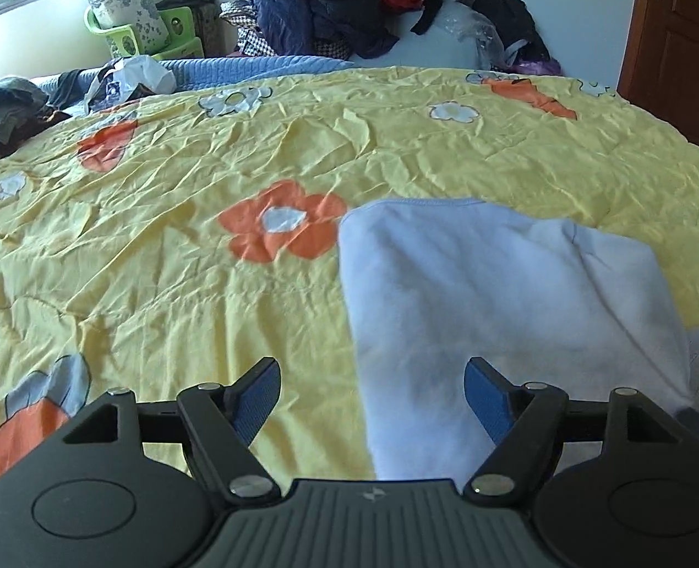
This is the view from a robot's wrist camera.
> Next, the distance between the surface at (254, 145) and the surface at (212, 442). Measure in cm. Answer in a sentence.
The distance of the surface at (254, 145) from the surface at (212, 442) is about 37.0 cm.
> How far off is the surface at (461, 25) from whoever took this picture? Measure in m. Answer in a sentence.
The surface at (461, 25) lies at roughly 1.263 m from the camera.
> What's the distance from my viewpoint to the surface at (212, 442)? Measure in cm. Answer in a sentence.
The z-distance from the camera to the surface at (212, 442) is 7.3 cm.
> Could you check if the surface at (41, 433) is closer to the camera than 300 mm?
yes
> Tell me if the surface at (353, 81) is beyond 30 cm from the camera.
yes
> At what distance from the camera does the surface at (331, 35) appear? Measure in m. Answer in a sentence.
Relative to the camera, the surface at (331, 35) sits at a depth of 1.197 m.
